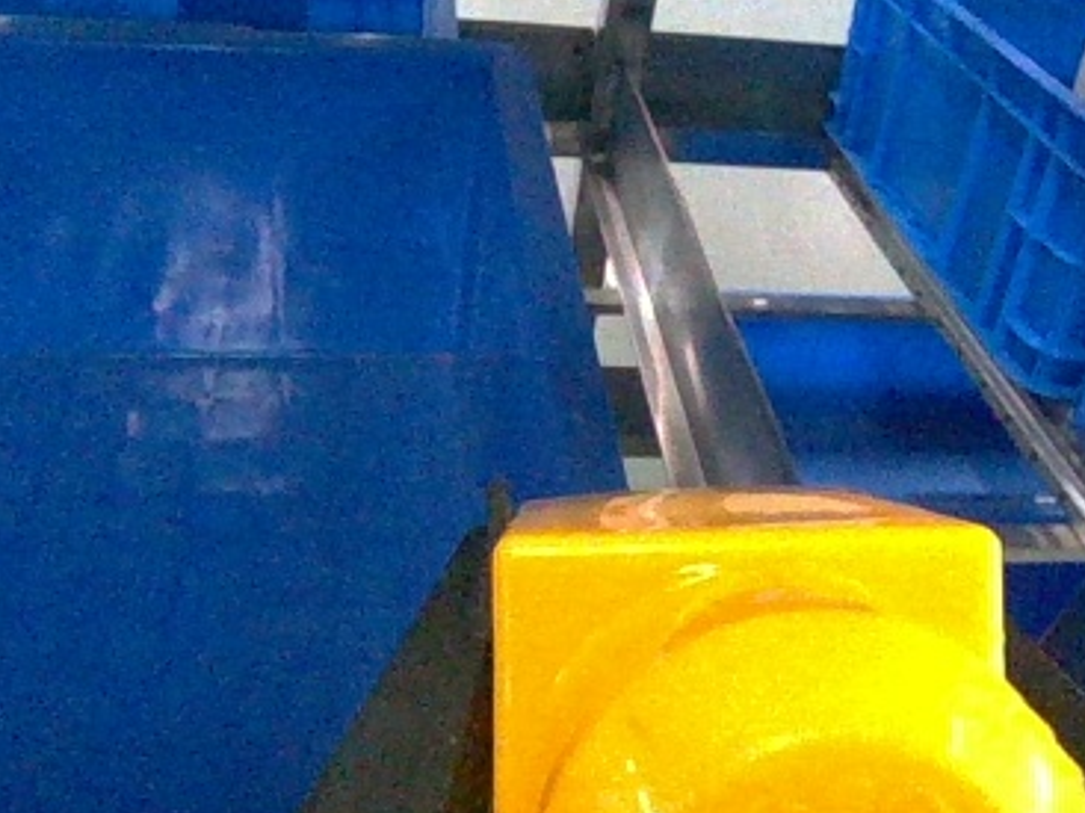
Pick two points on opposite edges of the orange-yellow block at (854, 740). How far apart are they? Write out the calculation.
True size: about 3.1 cm
Endpoints: (495, 740), (1056, 740)
Apparent size = 1056 - 495 = 561 px
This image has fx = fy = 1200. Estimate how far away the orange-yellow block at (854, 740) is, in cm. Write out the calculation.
Depth = focal length * true size / apparent size = 1200 * 3.1 / 561 = 6.6 cm
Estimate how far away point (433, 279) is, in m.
0.591
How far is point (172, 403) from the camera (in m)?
0.569
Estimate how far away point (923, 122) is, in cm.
84.2
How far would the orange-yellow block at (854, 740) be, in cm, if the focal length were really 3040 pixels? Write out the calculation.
Depth = focal length * true size / apparent size = 3040 * 3.1 / 561 = 16.8 cm
